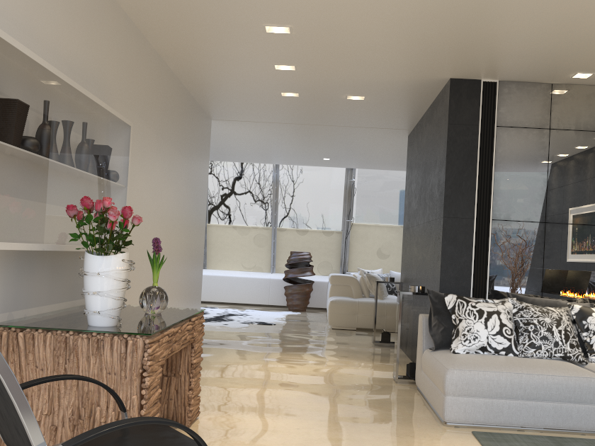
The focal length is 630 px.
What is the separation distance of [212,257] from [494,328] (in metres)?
9.67

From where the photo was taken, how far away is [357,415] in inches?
182

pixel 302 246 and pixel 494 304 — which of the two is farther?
pixel 302 246

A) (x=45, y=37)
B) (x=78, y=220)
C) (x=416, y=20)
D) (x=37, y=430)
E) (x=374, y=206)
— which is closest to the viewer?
(x=37, y=430)

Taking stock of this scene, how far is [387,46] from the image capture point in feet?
16.9

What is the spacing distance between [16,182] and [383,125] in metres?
5.94

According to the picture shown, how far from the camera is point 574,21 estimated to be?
14.5ft

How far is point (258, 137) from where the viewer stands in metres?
9.57

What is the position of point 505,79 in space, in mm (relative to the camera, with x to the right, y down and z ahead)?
(1937, -1335, 5866)

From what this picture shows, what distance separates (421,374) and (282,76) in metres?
3.12

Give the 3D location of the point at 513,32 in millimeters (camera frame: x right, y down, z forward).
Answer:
(1605, -1414, 4679)

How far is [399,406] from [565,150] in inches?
113

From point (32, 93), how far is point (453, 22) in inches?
117

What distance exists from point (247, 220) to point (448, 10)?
979cm

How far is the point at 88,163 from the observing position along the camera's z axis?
3.71 m

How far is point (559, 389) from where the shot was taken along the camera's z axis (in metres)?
4.37

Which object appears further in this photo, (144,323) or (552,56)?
(552,56)

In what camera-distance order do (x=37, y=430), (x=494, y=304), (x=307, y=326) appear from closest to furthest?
(x=37, y=430) → (x=494, y=304) → (x=307, y=326)

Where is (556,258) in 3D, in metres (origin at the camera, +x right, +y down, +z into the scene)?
(2.41, 0.33, 5.79)

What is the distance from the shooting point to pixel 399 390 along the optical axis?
5.57 metres

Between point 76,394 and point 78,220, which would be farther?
point 78,220

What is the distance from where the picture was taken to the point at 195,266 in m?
7.88

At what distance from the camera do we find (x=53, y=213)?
326 cm
